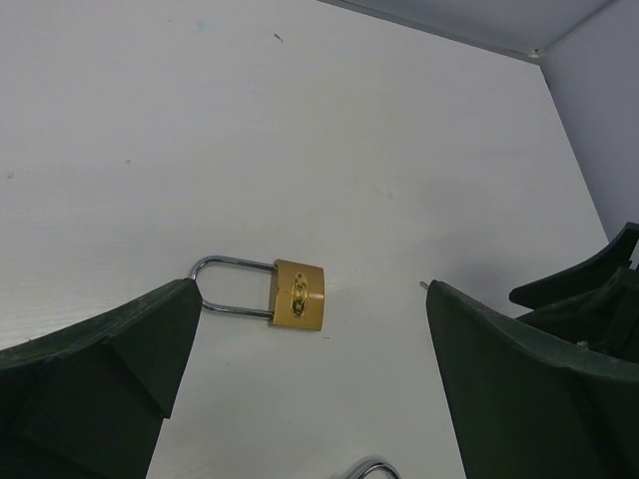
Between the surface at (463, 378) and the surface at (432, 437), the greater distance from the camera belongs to the surface at (432, 437).
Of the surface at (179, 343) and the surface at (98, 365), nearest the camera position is the surface at (98, 365).
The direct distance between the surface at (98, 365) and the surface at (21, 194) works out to 0.245 meters.
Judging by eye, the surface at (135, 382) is 0.103 meters from the camera.
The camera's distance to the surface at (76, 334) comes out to 0.089 meters.
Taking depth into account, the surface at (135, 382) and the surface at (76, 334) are 0.022 meters apart.
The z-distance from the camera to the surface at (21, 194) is 0.264 meters.
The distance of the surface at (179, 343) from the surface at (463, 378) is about 0.091 meters.
